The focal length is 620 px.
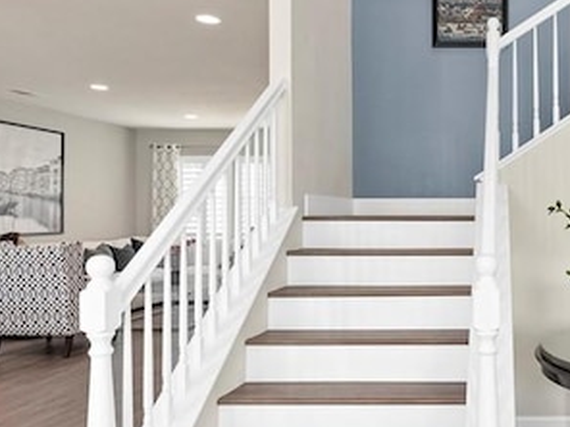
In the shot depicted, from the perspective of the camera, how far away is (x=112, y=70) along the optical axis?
6253mm

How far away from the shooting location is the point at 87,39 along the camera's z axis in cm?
516

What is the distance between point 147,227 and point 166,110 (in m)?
2.54

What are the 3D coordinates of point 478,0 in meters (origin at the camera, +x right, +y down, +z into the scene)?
(1.41, -1.54, 4.41)

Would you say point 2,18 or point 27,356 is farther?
point 27,356

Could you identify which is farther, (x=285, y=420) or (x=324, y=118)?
(x=324, y=118)

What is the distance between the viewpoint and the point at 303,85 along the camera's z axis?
3.47m

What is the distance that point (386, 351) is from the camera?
256 cm

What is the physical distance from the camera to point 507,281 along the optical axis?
2.31 meters

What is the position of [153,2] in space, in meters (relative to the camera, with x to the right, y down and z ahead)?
(-0.80, -1.32, 4.19)

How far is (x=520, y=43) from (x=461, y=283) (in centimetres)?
222

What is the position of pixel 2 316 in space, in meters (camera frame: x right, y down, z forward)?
(-2.36, 0.90, 5.80)

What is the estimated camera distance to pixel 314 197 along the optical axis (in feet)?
12.1

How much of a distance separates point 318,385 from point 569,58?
10.1 feet

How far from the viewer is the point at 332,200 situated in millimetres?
3946

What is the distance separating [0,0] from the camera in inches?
169

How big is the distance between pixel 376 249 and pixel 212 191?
1361mm

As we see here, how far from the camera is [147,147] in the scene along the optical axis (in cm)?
1040

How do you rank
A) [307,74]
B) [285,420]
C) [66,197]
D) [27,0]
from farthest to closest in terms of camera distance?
[66,197]
[27,0]
[307,74]
[285,420]

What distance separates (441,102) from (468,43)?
18.3 inches

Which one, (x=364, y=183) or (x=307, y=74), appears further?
(x=364, y=183)

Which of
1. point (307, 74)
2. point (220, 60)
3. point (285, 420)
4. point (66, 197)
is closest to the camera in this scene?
point (285, 420)

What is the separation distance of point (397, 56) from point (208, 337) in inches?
113
